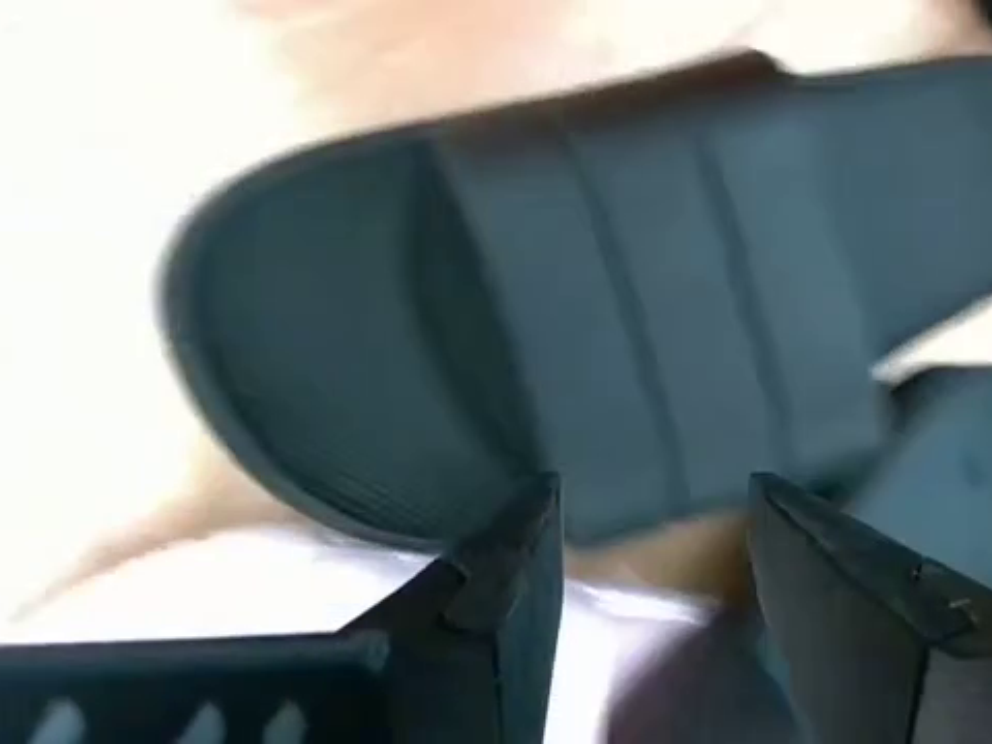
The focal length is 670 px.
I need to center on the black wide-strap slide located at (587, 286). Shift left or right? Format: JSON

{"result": "left"}

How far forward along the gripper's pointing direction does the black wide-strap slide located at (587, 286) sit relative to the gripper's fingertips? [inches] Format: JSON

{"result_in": 1.3}

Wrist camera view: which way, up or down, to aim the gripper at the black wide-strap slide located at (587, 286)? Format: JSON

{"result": "up"}

